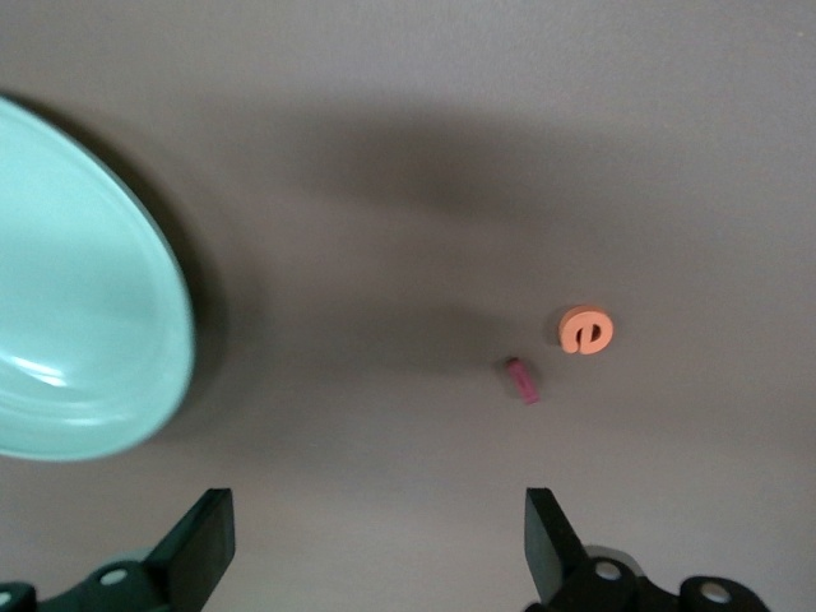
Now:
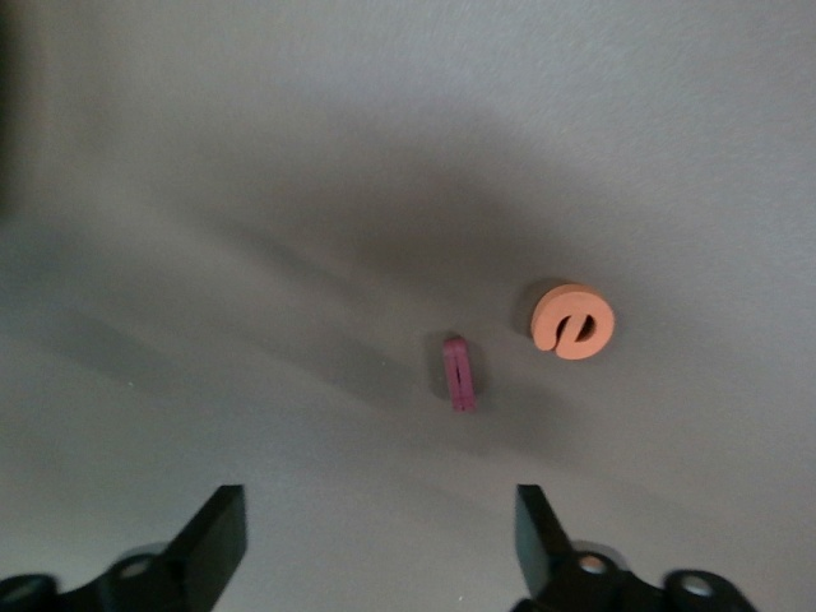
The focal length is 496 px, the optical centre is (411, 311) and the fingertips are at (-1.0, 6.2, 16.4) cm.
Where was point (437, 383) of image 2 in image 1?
[509, 389]
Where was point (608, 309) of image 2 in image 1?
[606, 317]
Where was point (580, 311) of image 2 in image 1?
[588, 323]
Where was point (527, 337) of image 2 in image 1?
[559, 347]
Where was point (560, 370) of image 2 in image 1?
[587, 360]
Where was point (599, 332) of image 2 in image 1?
[604, 332]
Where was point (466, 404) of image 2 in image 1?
[533, 400]
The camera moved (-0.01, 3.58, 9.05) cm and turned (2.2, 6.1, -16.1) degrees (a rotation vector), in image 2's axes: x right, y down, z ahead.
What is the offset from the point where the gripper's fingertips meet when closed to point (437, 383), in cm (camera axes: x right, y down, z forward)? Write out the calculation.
In image 1: (509, 389)
Lens distortion: small
Without the rotation = (509, 389) rotated by (-2.2, -6.1, 16.1) degrees = (428, 424)
Disparity in y = 424 - 383 = 41 px
Pixels from centre = 424 - 311 = 113 px
Depth = (focal length × move down - pixels from centre × move ahead) / disparity = (496 × 3.58 - 113 × 9.05) / 41 = (1775.68 - 1022.65) / 41 = 753.03 / 41 = 18.4 cm
Right of the camera = (x - centre x) × depth / focal length = (437 - 411) × 18.4 / 496 = 1.0 cm
Down from the camera = (y - centre y) × depth / focal length = (383 - 311) × 18.4 / 496 = 2.7 cm
Offset = (right, down, depth) - fingertips = (1.0, 2.7, 18.4) - (-1.0, 6.2, 16.4) = (2.0, -3.5, 2.0) cm
Is that point where the fingertips would close? no
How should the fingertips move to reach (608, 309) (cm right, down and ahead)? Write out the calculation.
In image 1: (606, 317)
Lens distortion: small
Without the rotation = (606, 317) rotated by (-2.2, -6.1, 16.1) degrees = (537, 380)
Disparity in x = 537 - 608 = -71 px
Pixels from centre = 537 - 411 = 126 px
Depth = (focal length × move right - pixels from centre × move ahead) / disparity = (496 × (-0.01) - 126 × 9.05) / (-71) = (-4.96 - 1140.3) / (-71) = -1145.26 / (-71) = 16.1 cm
Right of the camera = (x - centre x) × depth / focal length = (608 - 411) × 16.1 / 496 = 6.4 cm
Down from the camera = (y - centre y) × depth / focal length = (309 - 311) × 16.1 / 496 = -0.1 cm
Offset = (right, down, depth) - fingertips = (6.4, -0.1, 16.1) - (-1.0, 6.2, 16.4) = (7.4, -6.3, -0.3) cm
Is that point where the fingertips would close? no
